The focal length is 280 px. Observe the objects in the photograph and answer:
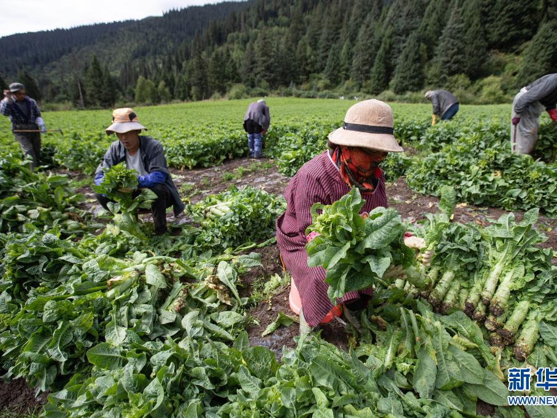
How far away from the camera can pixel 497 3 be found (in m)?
49.5

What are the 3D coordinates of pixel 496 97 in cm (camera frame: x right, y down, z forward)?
(3114, -1584, 3839)

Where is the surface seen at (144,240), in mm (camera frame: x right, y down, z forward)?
(-1830, 437, 3910)

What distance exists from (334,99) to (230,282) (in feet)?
184

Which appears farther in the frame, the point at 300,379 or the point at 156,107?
the point at 156,107

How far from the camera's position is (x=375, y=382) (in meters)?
1.81

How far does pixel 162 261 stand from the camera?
3.15 metres

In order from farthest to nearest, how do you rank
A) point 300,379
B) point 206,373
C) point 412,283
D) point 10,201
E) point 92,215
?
point 92,215 > point 10,201 > point 412,283 > point 206,373 > point 300,379

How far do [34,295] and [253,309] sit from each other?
2.06 meters

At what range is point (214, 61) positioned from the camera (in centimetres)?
7697

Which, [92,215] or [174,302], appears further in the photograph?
[92,215]

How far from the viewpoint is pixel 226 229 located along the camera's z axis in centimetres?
387

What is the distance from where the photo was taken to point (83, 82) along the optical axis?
72.4 metres

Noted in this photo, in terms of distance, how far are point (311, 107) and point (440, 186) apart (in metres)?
23.0

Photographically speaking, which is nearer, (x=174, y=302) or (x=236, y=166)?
(x=174, y=302)

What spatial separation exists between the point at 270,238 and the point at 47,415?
2974 millimetres

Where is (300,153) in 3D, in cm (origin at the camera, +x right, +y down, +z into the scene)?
(61, -152, 757)

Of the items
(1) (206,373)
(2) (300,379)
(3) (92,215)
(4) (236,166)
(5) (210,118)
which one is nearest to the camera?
(2) (300,379)

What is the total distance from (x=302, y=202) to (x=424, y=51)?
71.2 meters

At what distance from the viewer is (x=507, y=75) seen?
42.0 meters

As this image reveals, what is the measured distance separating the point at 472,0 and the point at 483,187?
228ft

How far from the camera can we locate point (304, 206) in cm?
247

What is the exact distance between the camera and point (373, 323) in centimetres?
236
